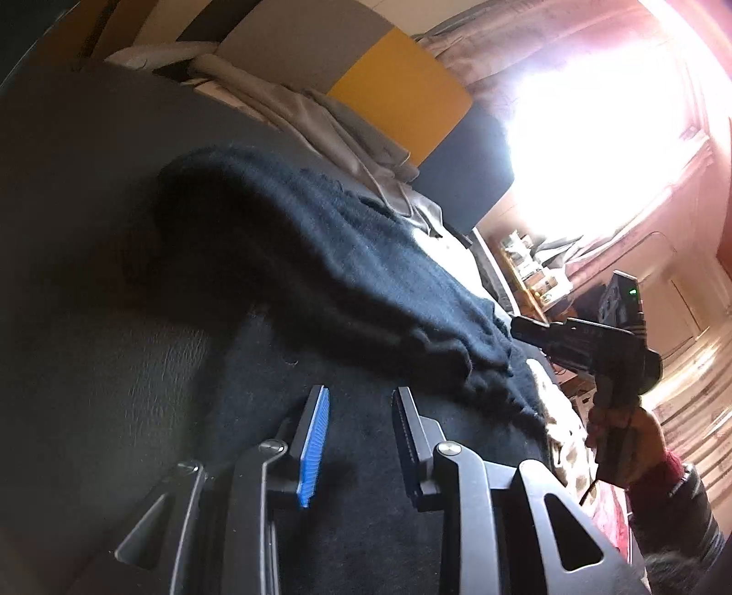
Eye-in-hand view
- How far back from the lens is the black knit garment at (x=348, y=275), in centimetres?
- 14.7 centimetres
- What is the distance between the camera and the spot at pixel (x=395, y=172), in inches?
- 29.9 inches
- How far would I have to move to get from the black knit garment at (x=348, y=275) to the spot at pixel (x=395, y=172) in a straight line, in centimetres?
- 74.6 centimetres
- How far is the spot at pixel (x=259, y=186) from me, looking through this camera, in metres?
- 0.103 metres
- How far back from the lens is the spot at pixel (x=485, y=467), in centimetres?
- 6.7 centimetres
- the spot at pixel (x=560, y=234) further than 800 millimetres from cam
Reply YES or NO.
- YES
